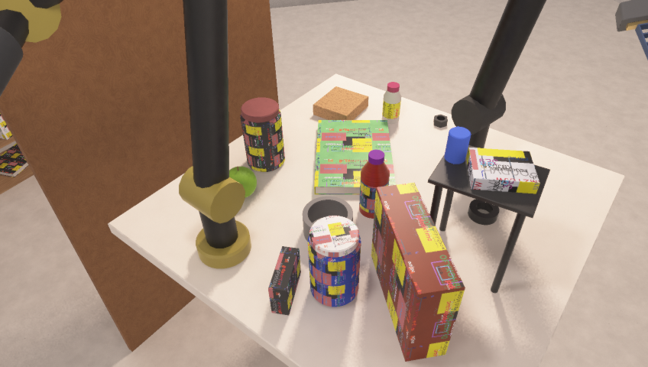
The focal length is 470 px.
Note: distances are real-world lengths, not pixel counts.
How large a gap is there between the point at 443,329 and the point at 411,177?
0.43 meters

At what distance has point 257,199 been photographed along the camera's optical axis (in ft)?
3.27

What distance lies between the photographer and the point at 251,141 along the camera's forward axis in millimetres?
1008

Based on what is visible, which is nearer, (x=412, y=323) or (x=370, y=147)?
(x=412, y=323)

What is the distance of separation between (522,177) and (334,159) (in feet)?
1.49

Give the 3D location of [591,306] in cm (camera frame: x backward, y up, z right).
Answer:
(-166.8, -43.1, 94.2)

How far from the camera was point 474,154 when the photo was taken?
2.436 feet

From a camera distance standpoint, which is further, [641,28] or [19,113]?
[19,113]

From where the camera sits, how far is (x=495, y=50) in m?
0.85

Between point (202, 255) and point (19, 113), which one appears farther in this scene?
point (19, 113)

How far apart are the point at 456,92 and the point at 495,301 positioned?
7.120 feet

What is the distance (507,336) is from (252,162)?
2.004 feet

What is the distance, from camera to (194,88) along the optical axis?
2.208 feet

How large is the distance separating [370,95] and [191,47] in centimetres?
73.4

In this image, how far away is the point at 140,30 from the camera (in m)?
1.13

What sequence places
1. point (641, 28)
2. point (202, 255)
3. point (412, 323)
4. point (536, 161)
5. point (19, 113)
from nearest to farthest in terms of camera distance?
point (412, 323) < point (641, 28) < point (202, 255) < point (19, 113) < point (536, 161)

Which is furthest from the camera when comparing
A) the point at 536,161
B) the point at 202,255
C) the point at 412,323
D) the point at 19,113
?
the point at 536,161

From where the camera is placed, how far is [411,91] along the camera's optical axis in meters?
2.80

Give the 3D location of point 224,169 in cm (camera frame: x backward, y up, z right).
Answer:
(-75.6, 2.3, -15.9)

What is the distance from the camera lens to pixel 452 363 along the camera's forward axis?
2.351 feet

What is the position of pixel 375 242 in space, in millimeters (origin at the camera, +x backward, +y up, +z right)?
(-824, -103, 90)

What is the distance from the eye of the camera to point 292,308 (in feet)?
2.61

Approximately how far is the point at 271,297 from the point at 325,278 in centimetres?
9.3
